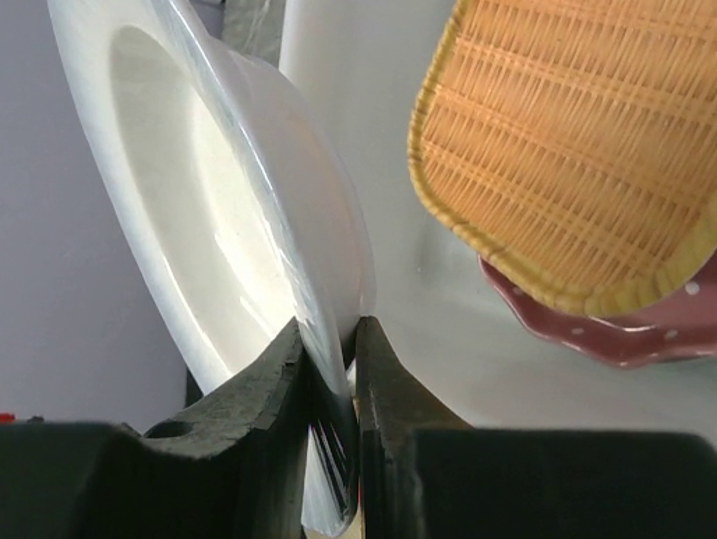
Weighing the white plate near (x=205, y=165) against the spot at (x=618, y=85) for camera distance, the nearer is the white plate near (x=205, y=165).
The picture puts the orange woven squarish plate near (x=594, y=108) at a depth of 10.5 inches.
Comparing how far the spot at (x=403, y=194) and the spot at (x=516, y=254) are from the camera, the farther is the spot at (x=403, y=194).
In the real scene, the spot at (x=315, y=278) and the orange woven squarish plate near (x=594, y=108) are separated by 8.3 inches, point to point.
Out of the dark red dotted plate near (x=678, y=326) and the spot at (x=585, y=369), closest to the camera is the dark red dotted plate near (x=678, y=326).
